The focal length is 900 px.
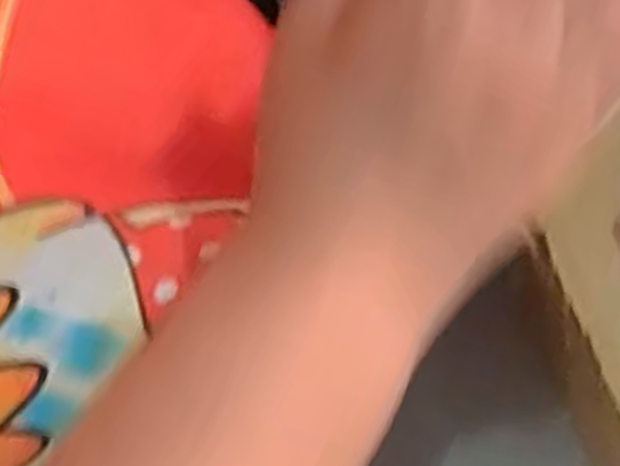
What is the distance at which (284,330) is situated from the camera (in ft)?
0.764

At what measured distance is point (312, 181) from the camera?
0.228 metres

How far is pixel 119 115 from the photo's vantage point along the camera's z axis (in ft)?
1.190

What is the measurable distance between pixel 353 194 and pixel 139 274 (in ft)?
0.269

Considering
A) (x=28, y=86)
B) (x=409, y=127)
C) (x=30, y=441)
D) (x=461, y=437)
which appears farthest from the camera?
(x=461, y=437)

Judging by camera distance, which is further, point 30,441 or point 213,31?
point 213,31

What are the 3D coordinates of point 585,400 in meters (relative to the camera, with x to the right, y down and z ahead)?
(0.207, 0.126, 0.656)

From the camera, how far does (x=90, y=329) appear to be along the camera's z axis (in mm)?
268

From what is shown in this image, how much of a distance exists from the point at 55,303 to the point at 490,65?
0.471 ft

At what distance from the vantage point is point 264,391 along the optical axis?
23.3cm

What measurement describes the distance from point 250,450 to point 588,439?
48.5 cm

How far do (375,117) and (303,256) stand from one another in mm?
41

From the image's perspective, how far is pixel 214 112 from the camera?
14.82 inches

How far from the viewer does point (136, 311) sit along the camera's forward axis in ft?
0.881

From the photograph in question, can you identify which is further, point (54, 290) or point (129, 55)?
point (129, 55)

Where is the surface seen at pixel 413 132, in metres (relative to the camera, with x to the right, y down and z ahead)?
(0.025, -0.024, 0.212)

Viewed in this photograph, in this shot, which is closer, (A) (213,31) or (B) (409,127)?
(B) (409,127)

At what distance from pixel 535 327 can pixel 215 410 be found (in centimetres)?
48.4

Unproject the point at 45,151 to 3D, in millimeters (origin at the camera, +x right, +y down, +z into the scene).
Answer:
(-95, -30, 350)

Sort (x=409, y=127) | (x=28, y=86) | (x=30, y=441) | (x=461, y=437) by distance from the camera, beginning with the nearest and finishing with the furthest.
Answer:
(x=409, y=127), (x=30, y=441), (x=28, y=86), (x=461, y=437)

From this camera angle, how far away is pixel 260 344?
0.234m

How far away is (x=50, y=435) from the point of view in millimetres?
267

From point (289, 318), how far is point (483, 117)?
7.1 centimetres
